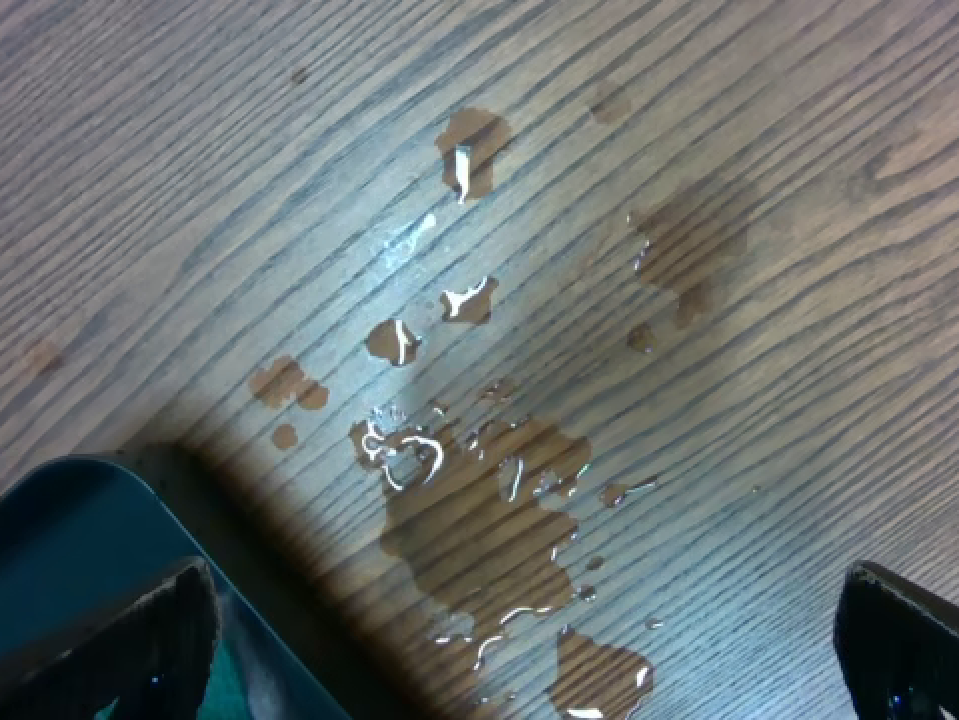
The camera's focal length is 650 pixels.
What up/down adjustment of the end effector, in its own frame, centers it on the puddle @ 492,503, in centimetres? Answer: 7.3 cm down
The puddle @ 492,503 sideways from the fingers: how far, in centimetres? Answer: 1.2 cm to the left
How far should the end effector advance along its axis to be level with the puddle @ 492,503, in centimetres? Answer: 11.9 cm
